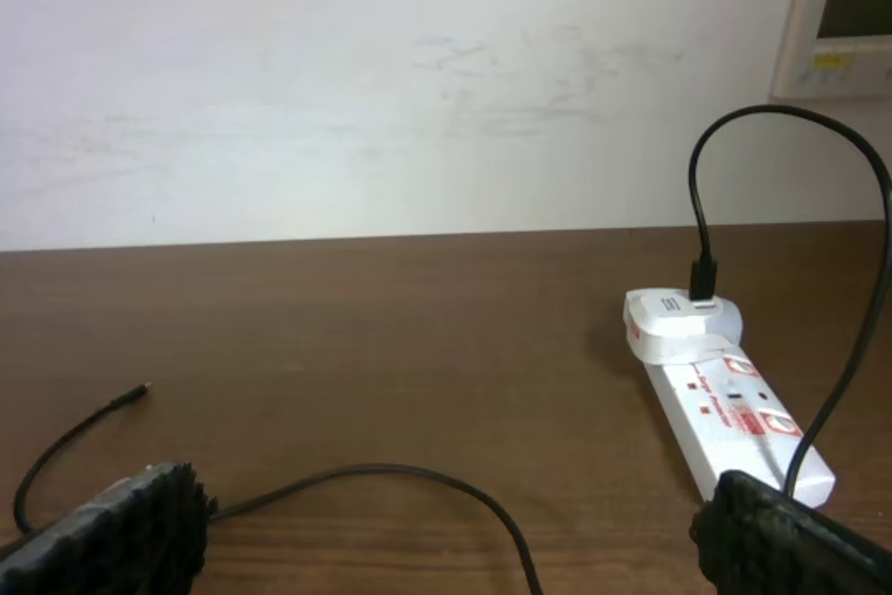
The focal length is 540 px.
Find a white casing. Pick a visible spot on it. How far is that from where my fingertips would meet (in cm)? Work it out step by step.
Where the fingertips would meet: pixel (456, 492), depth ≈ 9.5 cm
White casing: pixel (735, 430), depth ≈ 30.3 cm
Forward = object depth - fingertip depth = 30.3 - 9.5 = 20.8 cm
Right of the fingertips ≈ 15.8 cm
Down from the fingertips ≈ 4.2 cm
Distance = √(forward² + right² + down²) = √(20.8² + 15.8² + 4.2²) = 26.5 cm
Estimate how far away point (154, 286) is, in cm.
54.4
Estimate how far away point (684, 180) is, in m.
0.602
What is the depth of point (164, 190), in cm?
60.5
